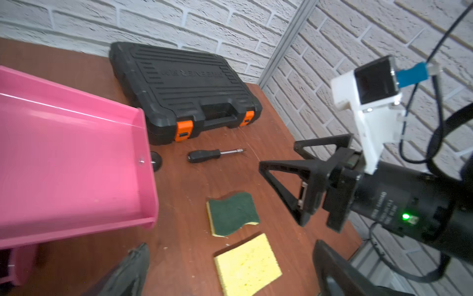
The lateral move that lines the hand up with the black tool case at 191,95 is 103mm left.
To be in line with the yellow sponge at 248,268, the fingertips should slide 30mm right.
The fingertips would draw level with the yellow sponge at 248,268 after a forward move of 123mm.
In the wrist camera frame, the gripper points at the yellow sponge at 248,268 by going down.
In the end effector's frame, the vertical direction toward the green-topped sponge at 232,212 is down.
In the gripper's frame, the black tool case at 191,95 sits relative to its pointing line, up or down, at 21mm up.
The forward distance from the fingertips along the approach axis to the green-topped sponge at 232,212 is 197mm.
